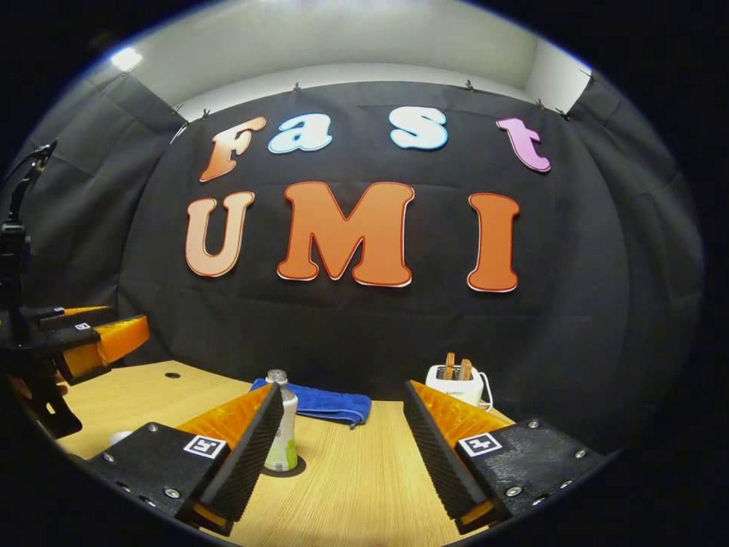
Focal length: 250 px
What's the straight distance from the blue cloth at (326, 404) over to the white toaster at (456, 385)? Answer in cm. 30.3
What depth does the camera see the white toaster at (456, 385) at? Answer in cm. 38.6
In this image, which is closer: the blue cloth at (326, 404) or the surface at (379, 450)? surface at (379, 450)
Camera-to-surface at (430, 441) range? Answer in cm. 8.2
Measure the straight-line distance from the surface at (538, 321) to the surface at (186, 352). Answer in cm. 109.2
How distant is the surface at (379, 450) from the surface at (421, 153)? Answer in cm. 86.2
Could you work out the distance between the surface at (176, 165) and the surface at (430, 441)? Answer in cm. 132.5
